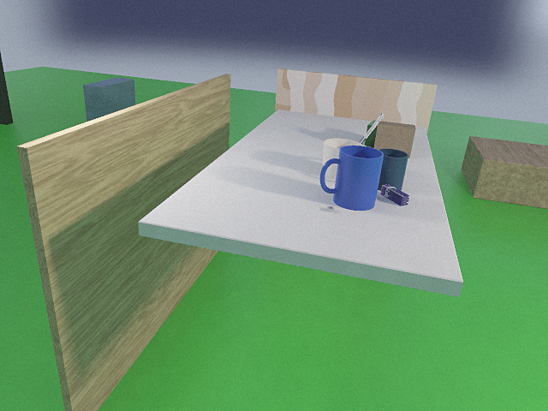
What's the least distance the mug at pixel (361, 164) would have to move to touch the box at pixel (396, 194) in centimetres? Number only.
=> 4
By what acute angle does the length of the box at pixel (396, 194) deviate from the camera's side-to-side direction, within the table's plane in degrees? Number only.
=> 64
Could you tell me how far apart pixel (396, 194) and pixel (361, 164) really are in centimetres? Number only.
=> 13
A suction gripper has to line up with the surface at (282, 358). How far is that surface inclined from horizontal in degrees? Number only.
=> 0
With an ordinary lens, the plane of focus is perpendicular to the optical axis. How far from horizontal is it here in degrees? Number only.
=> 66
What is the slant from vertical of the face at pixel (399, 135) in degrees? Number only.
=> 0
